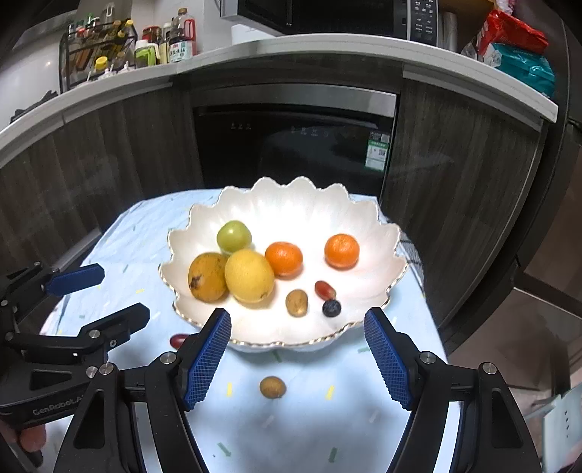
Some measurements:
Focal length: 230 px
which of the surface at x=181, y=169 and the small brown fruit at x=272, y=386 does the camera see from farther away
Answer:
surface at x=181, y=169
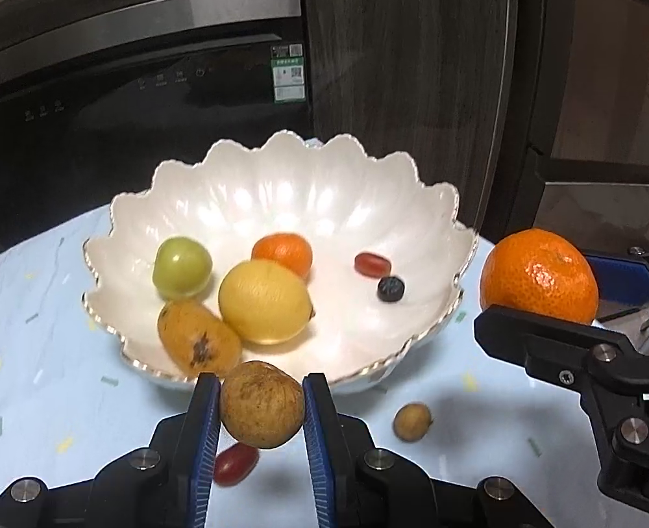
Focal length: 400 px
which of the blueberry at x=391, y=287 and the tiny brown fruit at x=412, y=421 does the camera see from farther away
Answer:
blueberry
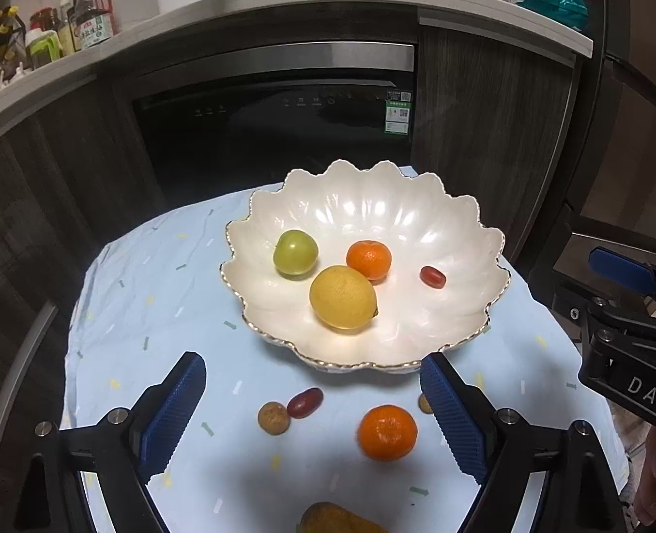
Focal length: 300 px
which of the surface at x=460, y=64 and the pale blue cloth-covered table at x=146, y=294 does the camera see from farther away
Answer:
surface at x=460, y=64
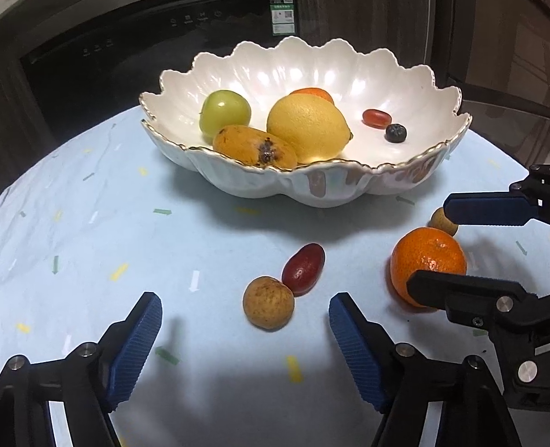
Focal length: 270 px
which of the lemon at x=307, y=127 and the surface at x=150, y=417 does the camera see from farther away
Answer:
lemon at x=307, y=127
